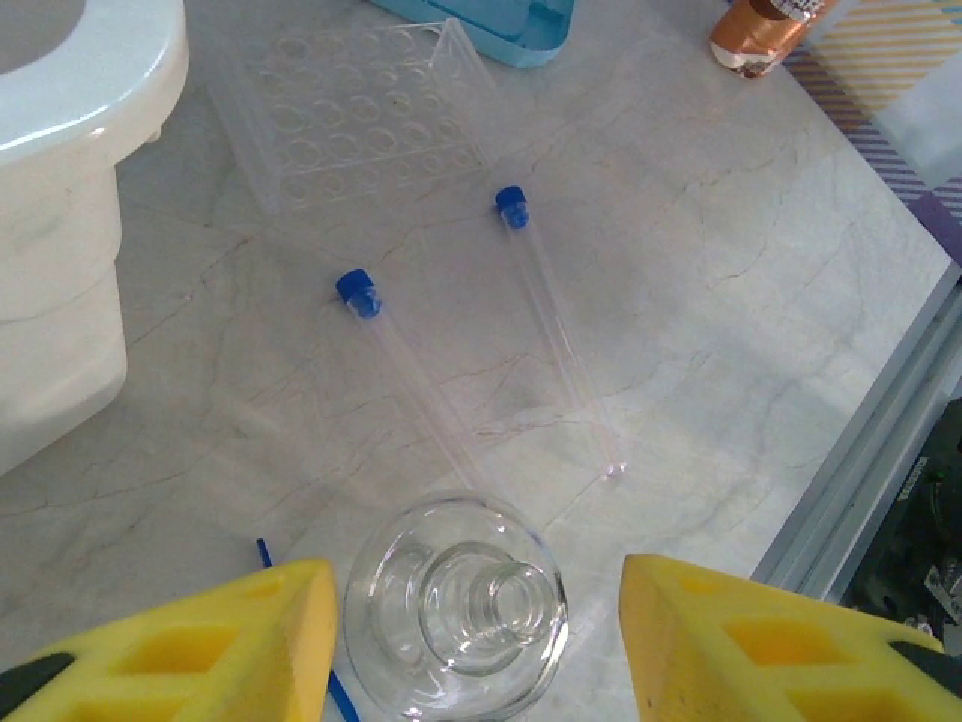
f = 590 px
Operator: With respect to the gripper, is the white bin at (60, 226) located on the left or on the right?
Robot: Left
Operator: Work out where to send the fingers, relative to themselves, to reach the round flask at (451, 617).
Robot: Left by 1 cm, down by 12 cm, forward by 10 cm
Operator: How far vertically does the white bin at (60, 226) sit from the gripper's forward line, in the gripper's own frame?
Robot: Up by 5 cm
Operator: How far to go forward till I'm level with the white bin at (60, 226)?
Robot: 4 cm
